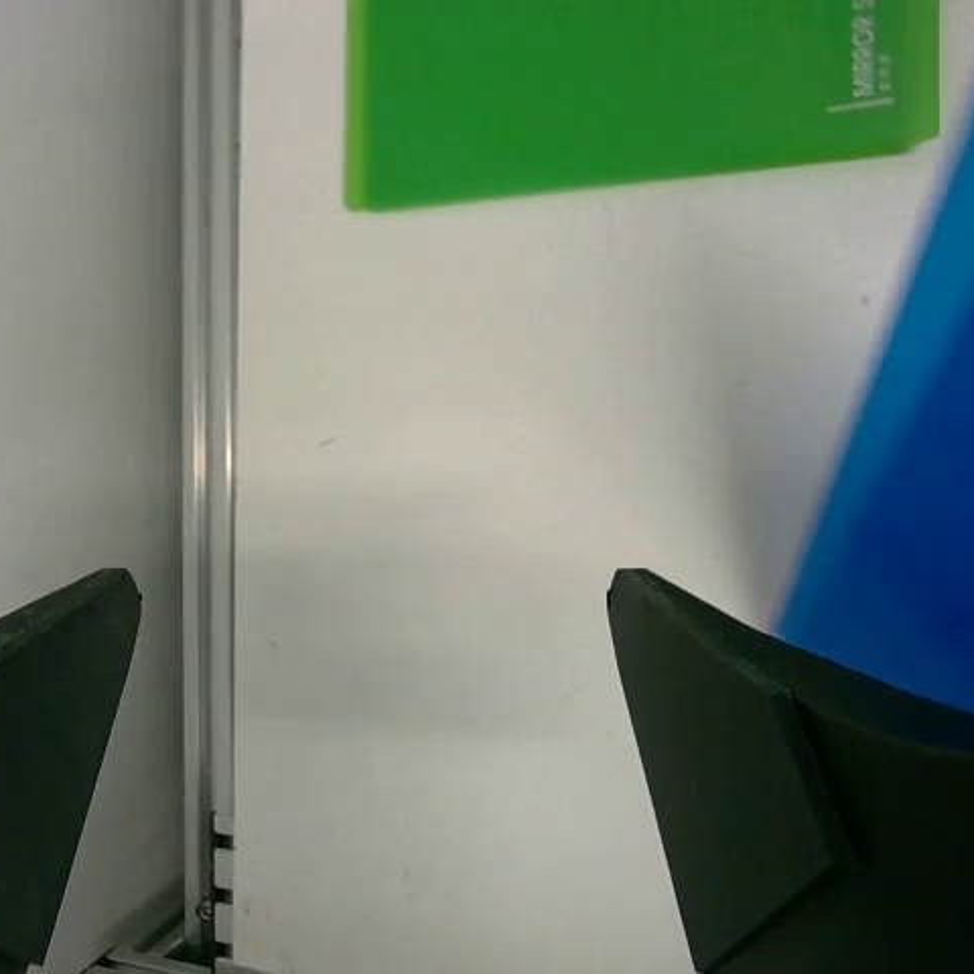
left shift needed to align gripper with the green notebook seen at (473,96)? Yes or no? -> No.
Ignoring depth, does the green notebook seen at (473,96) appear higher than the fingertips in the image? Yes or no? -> Yes.
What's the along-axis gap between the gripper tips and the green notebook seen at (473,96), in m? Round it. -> 0.29 m.
